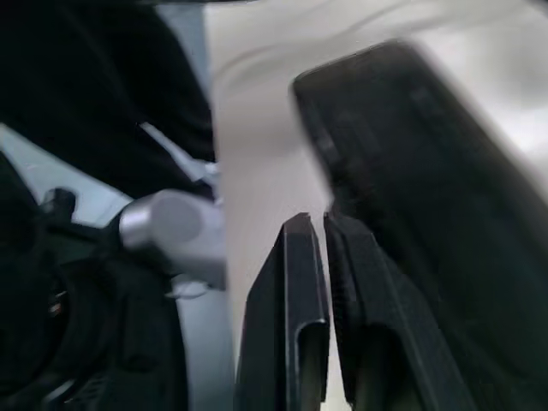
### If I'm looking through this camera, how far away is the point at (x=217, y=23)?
I'd say 0.307 metres.

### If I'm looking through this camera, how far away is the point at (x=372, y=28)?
I'd say 0.247 metres.

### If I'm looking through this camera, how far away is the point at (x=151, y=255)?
I'd say 0.359 metres.

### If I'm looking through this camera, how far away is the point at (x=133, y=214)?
I'd say 0.376 metres.

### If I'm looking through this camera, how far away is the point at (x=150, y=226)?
I'd say 0.359 metres.

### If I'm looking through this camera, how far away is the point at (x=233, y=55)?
I'd say 0.281 metres.

